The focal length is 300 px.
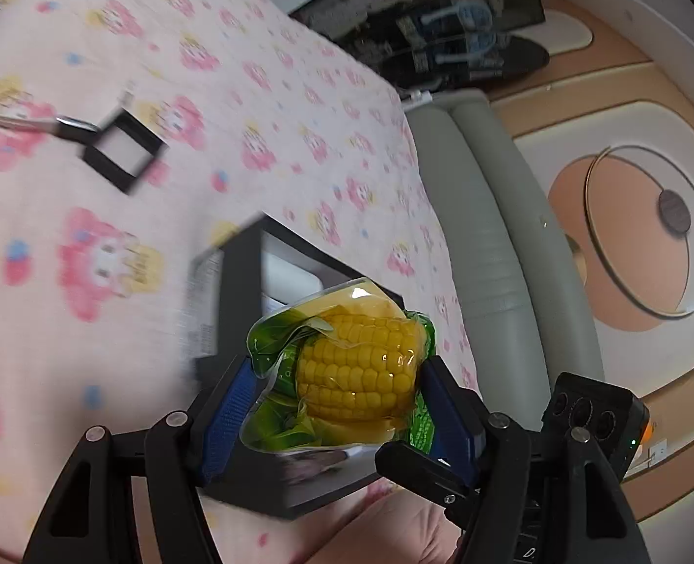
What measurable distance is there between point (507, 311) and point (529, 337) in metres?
0.11

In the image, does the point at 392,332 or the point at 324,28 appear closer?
the point at 392,332

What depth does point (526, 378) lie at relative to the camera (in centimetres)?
77.0

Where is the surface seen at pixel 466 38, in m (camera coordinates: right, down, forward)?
(0.812, -1.608, 1.387)

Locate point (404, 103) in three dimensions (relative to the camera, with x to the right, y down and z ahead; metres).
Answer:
(0.275, -0.826, 1.205)

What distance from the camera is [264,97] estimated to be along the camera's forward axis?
46.0 cm

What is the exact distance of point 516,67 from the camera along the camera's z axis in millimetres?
1171

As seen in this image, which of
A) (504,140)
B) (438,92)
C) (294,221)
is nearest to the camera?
(294,221)

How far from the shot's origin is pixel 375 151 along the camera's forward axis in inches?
30.31

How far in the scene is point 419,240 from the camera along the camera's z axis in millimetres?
798

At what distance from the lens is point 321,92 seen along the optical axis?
2.338ft

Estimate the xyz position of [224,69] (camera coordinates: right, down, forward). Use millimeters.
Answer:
(-196, -347, 370)

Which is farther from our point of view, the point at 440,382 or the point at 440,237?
the point at 440,237

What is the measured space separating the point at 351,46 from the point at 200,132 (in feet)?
5.84

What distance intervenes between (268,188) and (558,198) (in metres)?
1.17

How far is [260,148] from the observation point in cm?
41.7

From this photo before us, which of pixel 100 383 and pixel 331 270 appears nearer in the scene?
pixel 100 383

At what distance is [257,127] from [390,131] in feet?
2.26

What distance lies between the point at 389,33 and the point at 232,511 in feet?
7.14

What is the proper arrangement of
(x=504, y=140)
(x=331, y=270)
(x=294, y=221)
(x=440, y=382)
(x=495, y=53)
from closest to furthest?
(x=440, y=382), (x=331, y=270), (x=294, y=221), (x=504, y=140), (x=495, y=53)

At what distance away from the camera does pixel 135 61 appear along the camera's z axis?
215 mm

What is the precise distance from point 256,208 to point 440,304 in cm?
54.1

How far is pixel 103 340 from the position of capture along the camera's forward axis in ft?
0.53
